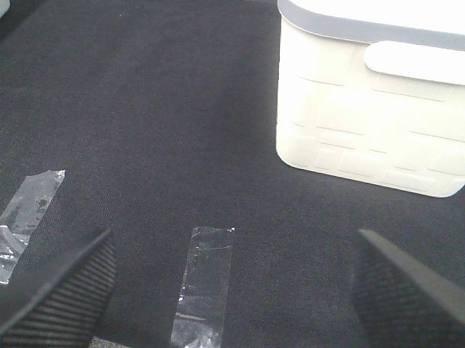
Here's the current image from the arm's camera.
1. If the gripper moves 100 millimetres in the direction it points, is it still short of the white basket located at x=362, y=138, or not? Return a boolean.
true
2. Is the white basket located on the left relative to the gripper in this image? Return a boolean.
false
